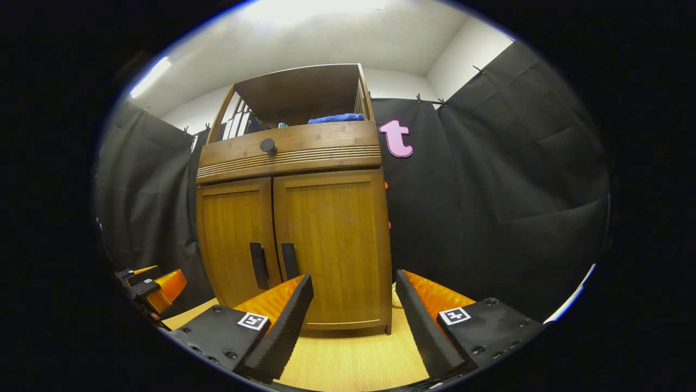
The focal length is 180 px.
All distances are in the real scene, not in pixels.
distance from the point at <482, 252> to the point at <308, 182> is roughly 999 mm
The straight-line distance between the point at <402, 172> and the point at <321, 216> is 762 mm.
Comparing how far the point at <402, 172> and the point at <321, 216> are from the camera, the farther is the point at <402, 172>.
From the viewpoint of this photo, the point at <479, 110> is 740 mm away.
